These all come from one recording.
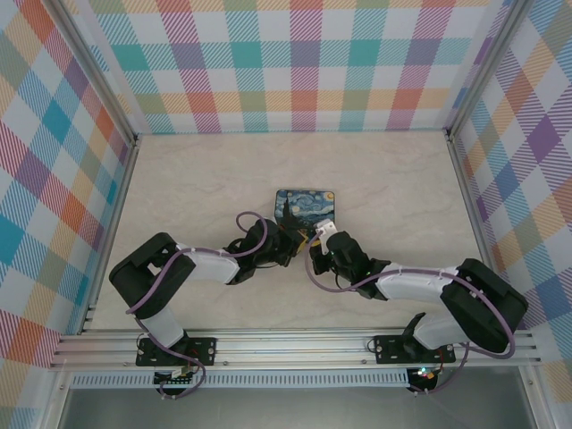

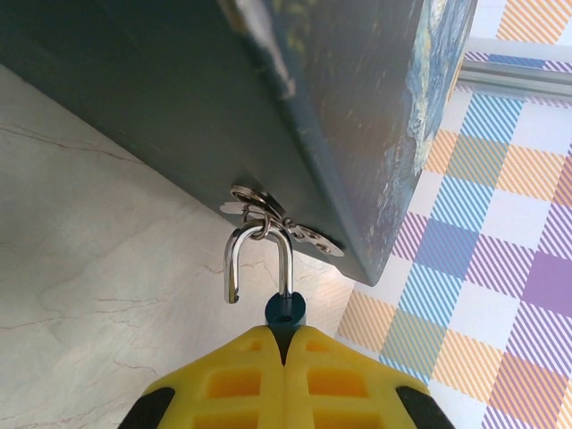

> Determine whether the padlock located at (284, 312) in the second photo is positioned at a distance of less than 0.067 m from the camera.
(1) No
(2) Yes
(1) No
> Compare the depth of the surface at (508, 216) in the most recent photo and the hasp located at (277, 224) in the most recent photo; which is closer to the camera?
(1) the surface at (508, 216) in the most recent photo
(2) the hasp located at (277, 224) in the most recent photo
(2) the hasp located at (277, 224) in the most recent photo
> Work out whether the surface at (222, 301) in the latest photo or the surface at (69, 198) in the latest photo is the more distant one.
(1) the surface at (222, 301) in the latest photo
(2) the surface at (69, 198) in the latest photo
(1) the surface at (222, 301) in the latest photo
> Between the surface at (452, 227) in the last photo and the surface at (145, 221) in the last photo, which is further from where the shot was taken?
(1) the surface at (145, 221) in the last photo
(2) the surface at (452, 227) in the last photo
(2) the surface at (452, 227) in the last photo
